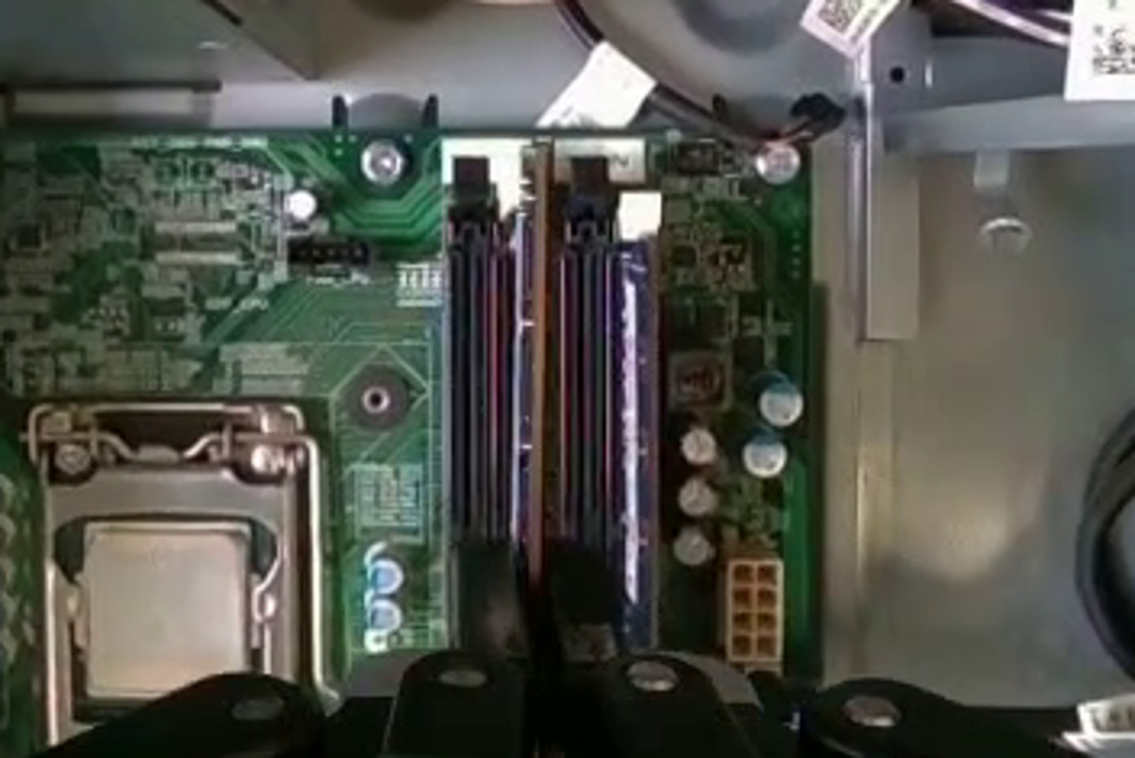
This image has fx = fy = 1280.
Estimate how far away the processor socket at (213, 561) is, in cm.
23.4
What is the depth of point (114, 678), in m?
0.232
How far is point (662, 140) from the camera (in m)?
0.235
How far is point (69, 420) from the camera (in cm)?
23.3
